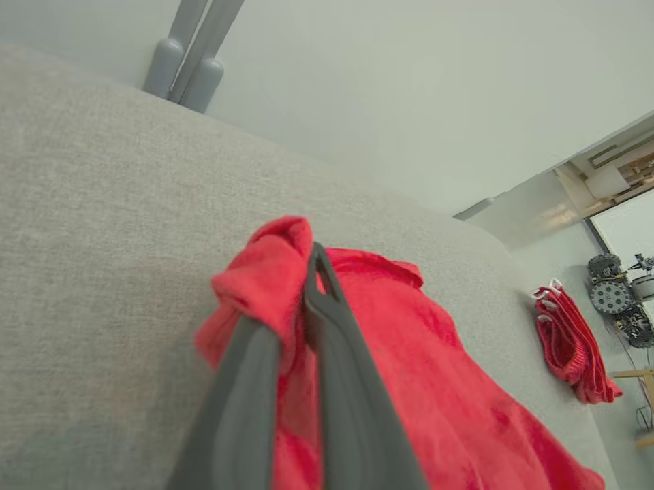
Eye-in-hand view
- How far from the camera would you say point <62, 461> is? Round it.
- approximately 4 in
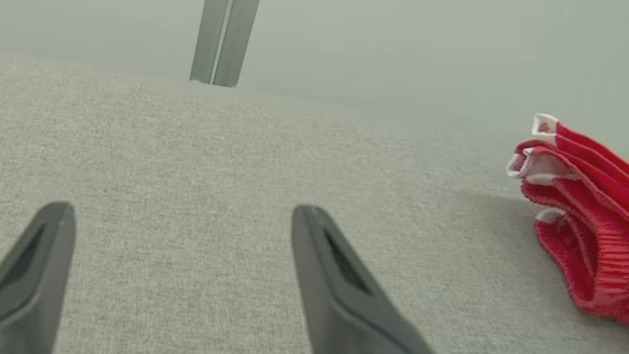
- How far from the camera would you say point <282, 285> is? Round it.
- approximately 11 in
